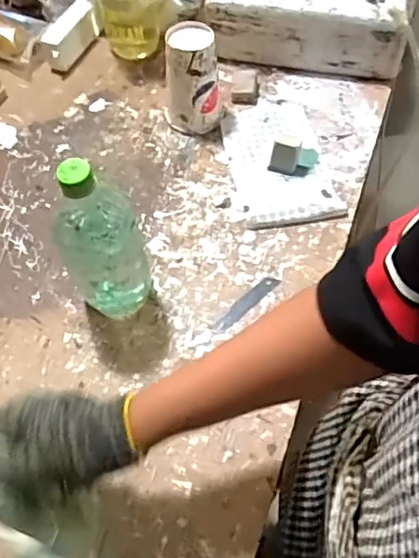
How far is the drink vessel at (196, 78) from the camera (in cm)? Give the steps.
Endpoints: (191, 21), (195, 135)
Actual span ≈ 15.6 cm
Span in pixels = √((195 − 191)² + (135 − 21)²) = 114 px
Focal length ≈ 560 px
Depth = focal length × actual span / span in pixels = 560 × 15.6 / 114 = 76.6 cm
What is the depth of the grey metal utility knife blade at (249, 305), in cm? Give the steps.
Endpoints: (213, 333), (274, 278)
Actual span ≈ 9.3 cm
Span in pixels = √((274 − 213)² + (333 − 278)²) = 82 px
Depth = focal length × actual span / span in pixels = 560 × 9.3 / 82 = 63.5 cm
